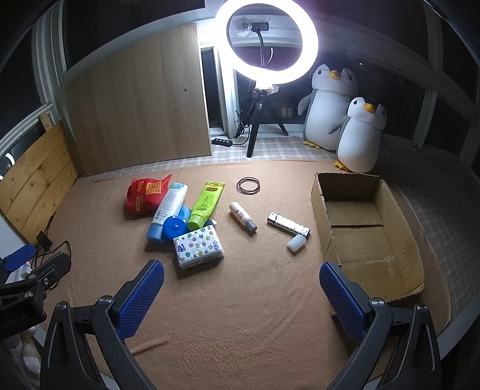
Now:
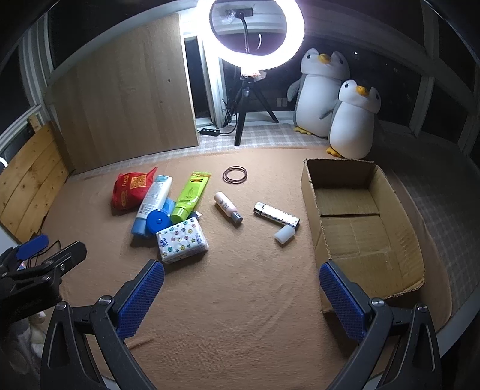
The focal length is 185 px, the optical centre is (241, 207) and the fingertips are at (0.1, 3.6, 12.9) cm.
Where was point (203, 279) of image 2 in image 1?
[219, 284]
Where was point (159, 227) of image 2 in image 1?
[176, 233]
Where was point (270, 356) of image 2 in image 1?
[282, 356]
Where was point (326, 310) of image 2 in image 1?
[333, 313]
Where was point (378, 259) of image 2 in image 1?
[381, 267]
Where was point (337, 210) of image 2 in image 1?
[344, 221]
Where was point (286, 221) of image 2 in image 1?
[297, 230]
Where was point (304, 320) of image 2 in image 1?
[313, 322]
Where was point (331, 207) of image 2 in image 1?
[339, 218]
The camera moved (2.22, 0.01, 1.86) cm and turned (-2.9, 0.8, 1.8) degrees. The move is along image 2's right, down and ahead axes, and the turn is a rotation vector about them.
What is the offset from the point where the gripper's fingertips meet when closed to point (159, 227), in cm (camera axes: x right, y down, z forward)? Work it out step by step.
In image 1: (176, 233)
Lens distortion: too large to triangulate
Depth ~ 30.3 cm
Right of the camera ~ -14.5 cm
Down from the camera ~ 3.7 cm
Offset = (right, down, depth) - fingertips = (-14.5, 3.7, 30.3) - (0.1, 3.6, 12.9) = (-14.6, 0.1, 17.4) cm
Between the fingers? no
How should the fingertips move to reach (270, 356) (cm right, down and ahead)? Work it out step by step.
In image 1: (282, 356)
Lens distortion: too large to triangulate
Depth ~ 18.1 cm
Right of the camera ~ 3.8 cm
Down from the camera ~ 19.6 cm
Offset = (right, down, depth) - fingertips = (3.8, 19.6, 18.1) - (0.1, 3.6, 12.9) = (3.7, 16.0, 5.2) cm
Between the fingers? no
